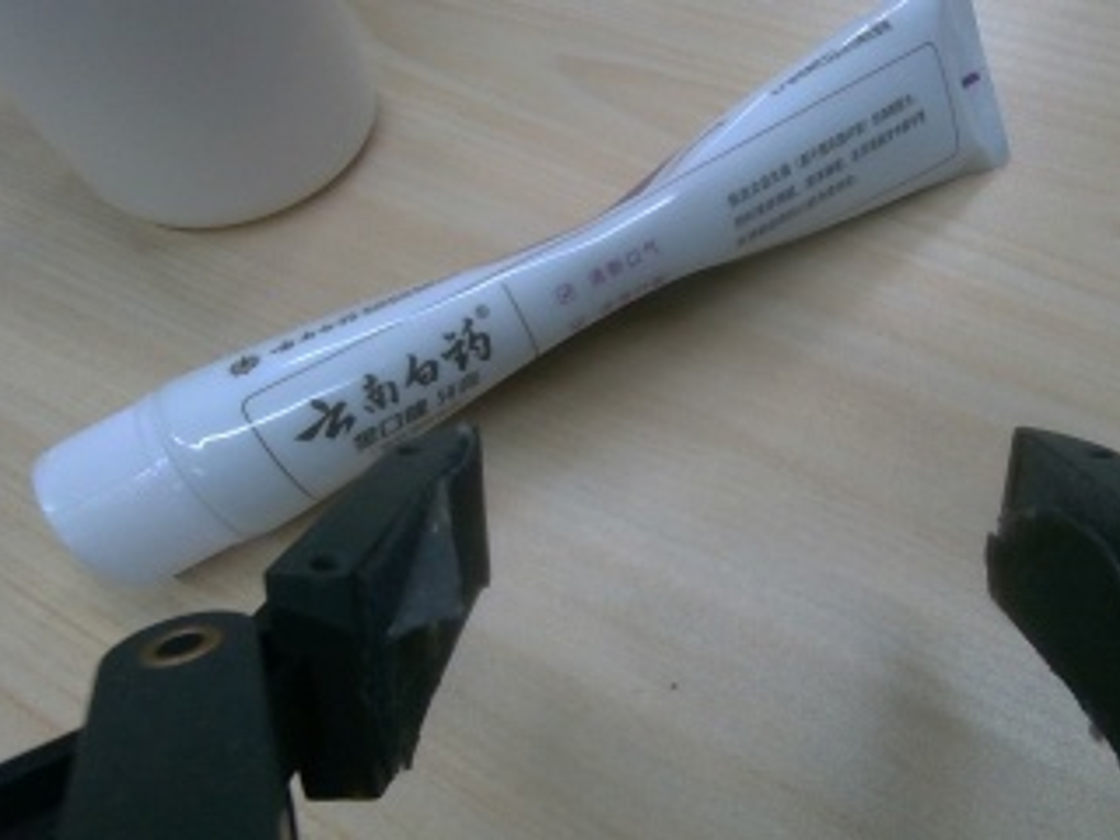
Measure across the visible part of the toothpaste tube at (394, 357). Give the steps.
Actual size ≈ 19.4 cm
Opposite edges: (55, 527), (985, 63)
Size in pixels = √((985 - 55)² + (527 - 63)²) = 1039 px
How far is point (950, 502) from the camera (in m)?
0.137
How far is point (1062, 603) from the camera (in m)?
0.083
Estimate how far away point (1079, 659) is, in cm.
8.0
